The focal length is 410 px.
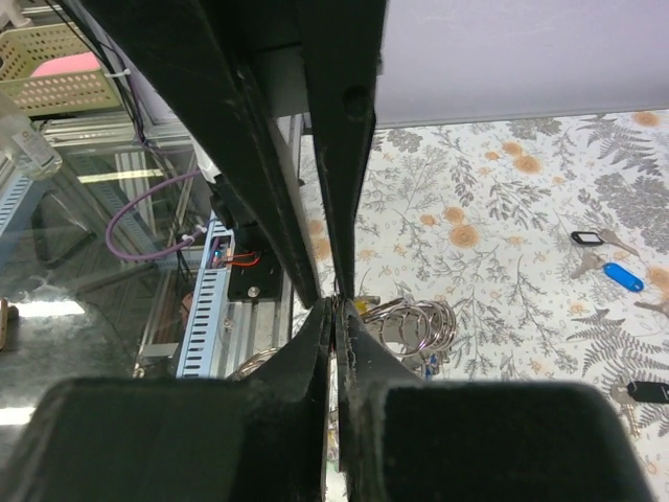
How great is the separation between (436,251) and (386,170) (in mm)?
171

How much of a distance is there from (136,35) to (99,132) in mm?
827

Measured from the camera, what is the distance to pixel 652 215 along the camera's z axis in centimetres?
55.8

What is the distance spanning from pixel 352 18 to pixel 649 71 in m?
0.861

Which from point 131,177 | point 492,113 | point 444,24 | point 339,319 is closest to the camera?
point 339,319

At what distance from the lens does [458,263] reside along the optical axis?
0.539 metres

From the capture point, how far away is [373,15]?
0.294 ft

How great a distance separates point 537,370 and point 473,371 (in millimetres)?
71

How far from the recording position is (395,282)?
528 millimetres

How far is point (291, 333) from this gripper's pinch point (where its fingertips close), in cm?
36.8

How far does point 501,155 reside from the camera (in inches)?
25.60

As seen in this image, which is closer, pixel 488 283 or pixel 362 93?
pixel 362 93

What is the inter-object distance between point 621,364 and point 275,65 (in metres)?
0.498

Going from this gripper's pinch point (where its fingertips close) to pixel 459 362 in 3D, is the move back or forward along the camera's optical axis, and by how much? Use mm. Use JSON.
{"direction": "forward", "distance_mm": 312}

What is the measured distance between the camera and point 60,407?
3.3cm

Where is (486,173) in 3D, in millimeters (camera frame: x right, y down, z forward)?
(229, -127, 630)

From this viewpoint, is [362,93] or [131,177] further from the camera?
[131,177]

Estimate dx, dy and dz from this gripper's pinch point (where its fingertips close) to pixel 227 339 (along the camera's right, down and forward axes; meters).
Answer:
(-0.135, 0.084, 0.351)

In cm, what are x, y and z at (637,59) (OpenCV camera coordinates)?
(50.8, -33.4, 68.8)

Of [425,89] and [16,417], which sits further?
[425,89]

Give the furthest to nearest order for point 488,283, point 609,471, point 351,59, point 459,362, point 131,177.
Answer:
point 131,177
point 488,283
point 459,362
point 351,59
point 609,471

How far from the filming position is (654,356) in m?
0.447

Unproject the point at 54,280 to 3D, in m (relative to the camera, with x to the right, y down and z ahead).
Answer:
(-0.403, 0.036, 0.576)

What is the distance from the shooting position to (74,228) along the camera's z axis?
24.94 inches

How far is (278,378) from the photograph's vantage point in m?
0.078

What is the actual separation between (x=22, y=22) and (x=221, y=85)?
1366mm

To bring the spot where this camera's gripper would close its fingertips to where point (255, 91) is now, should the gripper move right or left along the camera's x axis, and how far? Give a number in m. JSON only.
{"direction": "left", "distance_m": 0.021}
